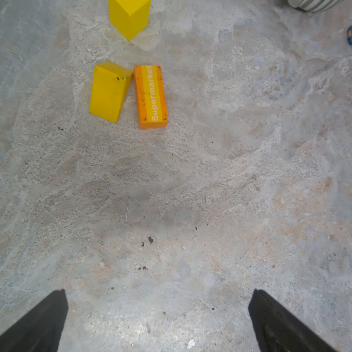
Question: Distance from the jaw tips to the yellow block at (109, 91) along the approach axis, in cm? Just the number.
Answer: 14.4

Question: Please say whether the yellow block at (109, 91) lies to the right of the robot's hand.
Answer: No

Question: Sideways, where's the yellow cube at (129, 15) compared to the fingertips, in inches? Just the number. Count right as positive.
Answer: -1.0

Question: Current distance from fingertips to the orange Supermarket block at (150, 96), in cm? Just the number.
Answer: 17.2

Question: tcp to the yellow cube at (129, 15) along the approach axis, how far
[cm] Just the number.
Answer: 17.7

